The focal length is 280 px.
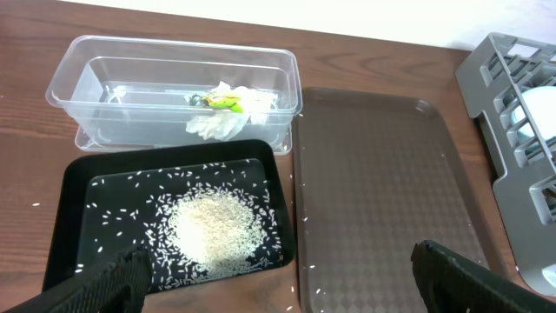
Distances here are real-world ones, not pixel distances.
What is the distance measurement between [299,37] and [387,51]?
21.0 centimetres

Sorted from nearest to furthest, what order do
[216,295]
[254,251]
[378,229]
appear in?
[216,295]
[254,251]
[378,229]

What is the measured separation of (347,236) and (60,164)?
0.42 metres

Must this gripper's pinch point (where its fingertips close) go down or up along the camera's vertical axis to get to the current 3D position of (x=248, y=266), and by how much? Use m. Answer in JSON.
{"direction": "down", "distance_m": 0.106}

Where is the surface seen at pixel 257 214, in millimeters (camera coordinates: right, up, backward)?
(-32, -81, -400)

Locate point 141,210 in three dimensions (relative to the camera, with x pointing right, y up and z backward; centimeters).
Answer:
(-18.7, -7.2, -37.8)

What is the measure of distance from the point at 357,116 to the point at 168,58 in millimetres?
341

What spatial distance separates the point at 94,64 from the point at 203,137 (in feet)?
0.66

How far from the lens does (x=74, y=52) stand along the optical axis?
38.5 centimetres

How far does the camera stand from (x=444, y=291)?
8.1cm

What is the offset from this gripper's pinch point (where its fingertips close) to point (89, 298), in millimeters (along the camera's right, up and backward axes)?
(-44, 0, 29)

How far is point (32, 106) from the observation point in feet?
1.47

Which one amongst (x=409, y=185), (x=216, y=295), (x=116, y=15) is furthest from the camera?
(x=116, y=15)

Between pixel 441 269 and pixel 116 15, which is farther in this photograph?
pixel 116 15

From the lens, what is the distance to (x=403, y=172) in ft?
1.56

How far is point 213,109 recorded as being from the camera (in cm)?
35.7

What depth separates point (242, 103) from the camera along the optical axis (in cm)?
36.7

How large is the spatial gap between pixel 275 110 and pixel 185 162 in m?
0.16

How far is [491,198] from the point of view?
0.47m

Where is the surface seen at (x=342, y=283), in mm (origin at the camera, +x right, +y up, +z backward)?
(82, -164, -367)

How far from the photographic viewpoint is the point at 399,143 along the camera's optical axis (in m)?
0.51

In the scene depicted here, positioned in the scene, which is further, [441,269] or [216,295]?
[216,295]

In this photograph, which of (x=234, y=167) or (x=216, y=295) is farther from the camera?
(x=234, y=167)

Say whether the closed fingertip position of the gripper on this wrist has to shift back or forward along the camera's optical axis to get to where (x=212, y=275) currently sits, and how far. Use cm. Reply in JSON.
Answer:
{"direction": "forward", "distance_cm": 25.4}

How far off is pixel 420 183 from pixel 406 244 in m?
0.12

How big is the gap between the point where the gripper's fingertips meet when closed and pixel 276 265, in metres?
0.29

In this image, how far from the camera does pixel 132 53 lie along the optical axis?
42.6cm
